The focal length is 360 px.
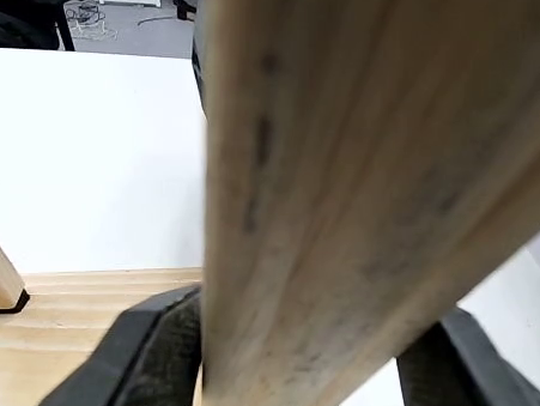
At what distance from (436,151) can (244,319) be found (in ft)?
0.130

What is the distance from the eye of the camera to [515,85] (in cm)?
3.9

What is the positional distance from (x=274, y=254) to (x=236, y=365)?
3.1 cm

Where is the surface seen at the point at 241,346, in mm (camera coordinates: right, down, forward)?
(-5, 27, 65)

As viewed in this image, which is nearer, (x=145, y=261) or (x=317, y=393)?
(x=317, y=393)

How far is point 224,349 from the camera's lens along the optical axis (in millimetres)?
67

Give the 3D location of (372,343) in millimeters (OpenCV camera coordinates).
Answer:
(19, 26, 63)

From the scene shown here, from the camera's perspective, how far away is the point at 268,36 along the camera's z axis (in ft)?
0.128

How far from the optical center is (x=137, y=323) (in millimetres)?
65

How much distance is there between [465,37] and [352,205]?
0.022m

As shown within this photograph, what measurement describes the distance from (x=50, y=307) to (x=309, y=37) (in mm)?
227

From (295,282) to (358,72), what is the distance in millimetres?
30

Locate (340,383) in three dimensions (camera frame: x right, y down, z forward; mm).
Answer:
(15, 38, 72)

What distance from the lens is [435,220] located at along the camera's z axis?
0.161 ft

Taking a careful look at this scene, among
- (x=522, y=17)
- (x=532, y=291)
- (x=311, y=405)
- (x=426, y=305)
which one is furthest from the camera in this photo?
(x=532, y=291)

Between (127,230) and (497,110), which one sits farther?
(127,230)

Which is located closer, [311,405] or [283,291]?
[283,291]

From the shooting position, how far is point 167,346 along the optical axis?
0.213 feet

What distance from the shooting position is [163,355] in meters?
0.064

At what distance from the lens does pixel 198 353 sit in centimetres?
7.5

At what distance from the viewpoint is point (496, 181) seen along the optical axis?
0.045 meters

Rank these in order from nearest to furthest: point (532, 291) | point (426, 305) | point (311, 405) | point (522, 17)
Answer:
point (522, 17) → point (426, 305) → point (311, 405) → point (532, 291)

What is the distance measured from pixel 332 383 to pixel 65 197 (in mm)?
314
